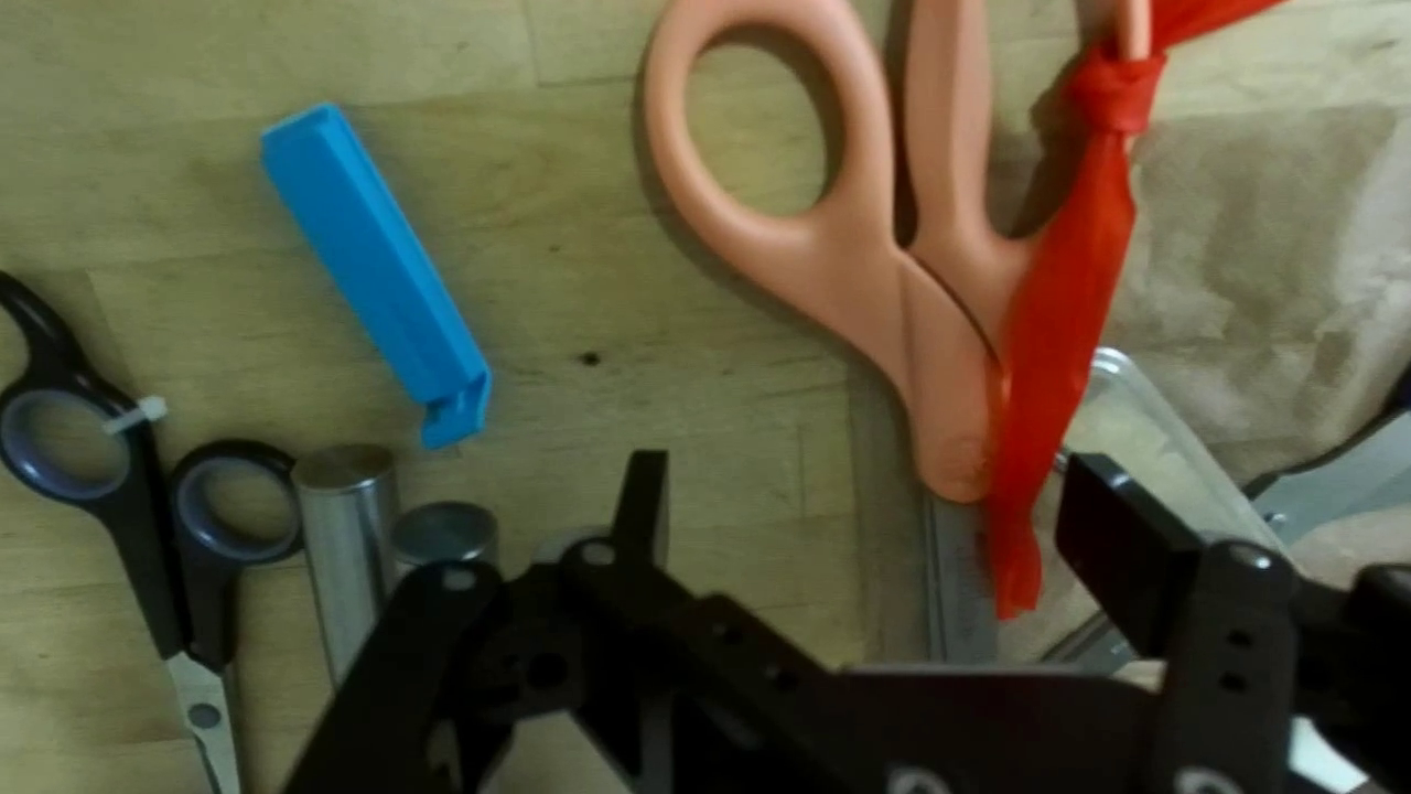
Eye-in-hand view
Prompt: An arrow drawn on the photo from the blue clip to the peach scissors points which way horizontally, left or right?
Response: right

Prompt: In image pixel coordinates, with x growing rightward, does the peach scissors have a smaller x value than the blue clip?
Response: no

